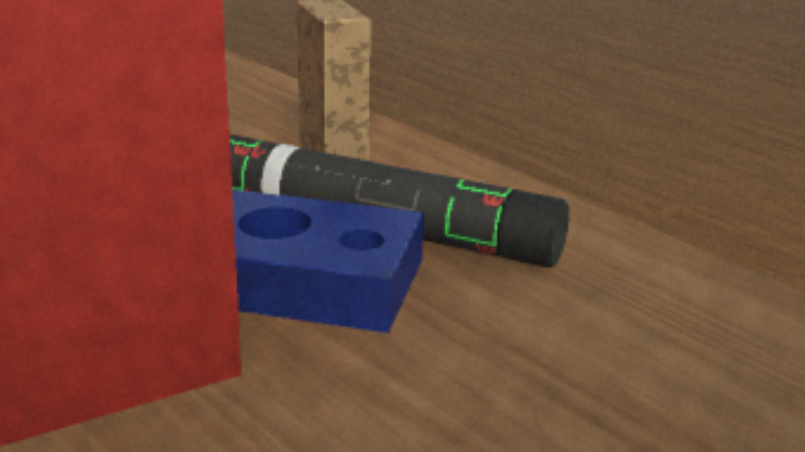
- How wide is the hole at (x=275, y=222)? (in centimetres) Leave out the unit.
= 1.9
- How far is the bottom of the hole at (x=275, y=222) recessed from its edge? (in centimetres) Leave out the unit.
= 0.6
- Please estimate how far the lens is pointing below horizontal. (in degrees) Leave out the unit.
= 26
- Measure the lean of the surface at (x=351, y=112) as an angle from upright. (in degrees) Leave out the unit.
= 0
